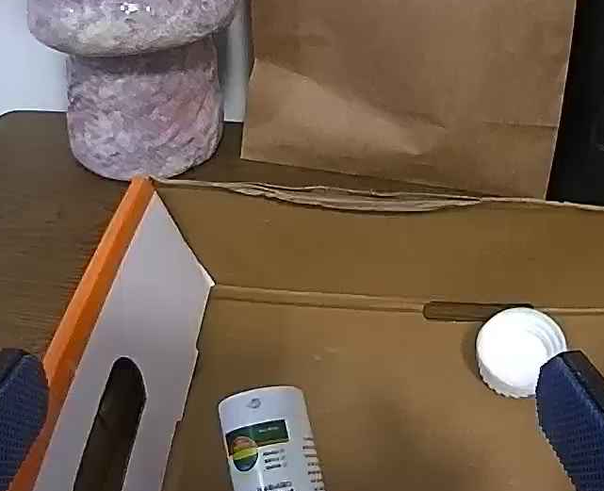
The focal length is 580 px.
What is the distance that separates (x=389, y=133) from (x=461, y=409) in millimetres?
181

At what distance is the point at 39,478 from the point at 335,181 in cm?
26.5

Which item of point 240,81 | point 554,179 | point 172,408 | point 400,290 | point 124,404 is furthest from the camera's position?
point 240,81

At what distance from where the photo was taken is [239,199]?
0.813 feet

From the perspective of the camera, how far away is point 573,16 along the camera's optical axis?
0.299 metres

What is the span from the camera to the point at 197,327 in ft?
0.842

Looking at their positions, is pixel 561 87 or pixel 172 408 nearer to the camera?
pixel 172 408

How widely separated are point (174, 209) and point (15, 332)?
104 mm

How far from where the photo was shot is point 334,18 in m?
0.328

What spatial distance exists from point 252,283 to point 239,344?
0.032m

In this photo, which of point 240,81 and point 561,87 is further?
point 240,81

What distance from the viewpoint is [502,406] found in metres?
0.238

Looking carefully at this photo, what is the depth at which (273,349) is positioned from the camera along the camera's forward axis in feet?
0.857

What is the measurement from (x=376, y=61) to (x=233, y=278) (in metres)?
0.158

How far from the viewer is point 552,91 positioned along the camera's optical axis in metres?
0.323

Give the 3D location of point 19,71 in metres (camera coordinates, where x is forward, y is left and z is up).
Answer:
(0.434, 0.240, 0.143)

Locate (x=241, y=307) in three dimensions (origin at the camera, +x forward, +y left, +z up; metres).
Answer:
(0.279, 0.029, -0.030)

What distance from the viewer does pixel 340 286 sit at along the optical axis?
27.8 cm

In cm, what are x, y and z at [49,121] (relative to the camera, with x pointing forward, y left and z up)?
(42.0, 19.9, 9.5)

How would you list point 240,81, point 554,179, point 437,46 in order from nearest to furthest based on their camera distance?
1. point 437,46
2. point 554,179
3. point 240,81

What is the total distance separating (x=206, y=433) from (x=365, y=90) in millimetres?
224

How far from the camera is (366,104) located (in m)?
0.350

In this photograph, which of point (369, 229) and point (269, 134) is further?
point (269, 134)
